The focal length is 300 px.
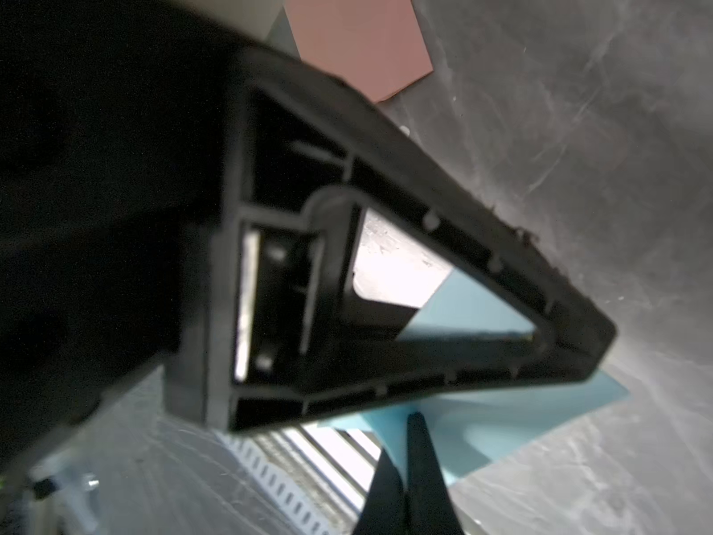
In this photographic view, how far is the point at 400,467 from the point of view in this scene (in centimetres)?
7.1

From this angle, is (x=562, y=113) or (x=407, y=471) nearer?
(x=407, y=471)

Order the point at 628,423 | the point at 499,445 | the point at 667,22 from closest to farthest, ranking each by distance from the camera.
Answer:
the point at 499,445
the point at 667,22
the point at 628,423

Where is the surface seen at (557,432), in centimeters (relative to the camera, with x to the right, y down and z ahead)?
(11.8, 9.0, 16.3)

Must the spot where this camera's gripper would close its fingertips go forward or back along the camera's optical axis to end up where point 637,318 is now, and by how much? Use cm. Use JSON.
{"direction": "forward", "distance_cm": 4.0}

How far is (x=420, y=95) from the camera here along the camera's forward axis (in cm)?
17.8

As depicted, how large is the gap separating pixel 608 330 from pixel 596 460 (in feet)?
0.52

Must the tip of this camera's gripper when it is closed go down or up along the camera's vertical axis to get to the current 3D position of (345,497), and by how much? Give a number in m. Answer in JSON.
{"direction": "down", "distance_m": 0.131}

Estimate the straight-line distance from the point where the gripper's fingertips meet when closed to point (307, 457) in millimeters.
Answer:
216

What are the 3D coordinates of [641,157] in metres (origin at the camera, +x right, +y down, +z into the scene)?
(0.136, -0.049, 0.125)

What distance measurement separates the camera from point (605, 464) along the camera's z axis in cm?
15.2

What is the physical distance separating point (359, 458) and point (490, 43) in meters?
0.28

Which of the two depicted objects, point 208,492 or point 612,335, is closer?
point 612,335

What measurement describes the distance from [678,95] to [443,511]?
0.598 feet

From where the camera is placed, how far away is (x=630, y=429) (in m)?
0.14

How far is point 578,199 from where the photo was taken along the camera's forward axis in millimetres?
141

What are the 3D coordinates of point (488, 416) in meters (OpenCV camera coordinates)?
(0.035, 0.037, 0.076)

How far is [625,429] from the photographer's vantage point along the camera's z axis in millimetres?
145

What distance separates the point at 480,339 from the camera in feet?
0.21

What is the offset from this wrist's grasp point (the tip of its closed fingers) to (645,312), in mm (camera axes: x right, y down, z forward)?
(132, -28, 38)

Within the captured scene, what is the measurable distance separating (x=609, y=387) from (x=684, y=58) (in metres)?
0.15

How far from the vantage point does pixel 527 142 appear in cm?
15.0

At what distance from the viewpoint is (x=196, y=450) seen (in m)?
0.36

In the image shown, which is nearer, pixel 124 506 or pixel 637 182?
pixel 637 182

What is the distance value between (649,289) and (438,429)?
0.14m

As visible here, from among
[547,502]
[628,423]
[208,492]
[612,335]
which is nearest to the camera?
[612,335]
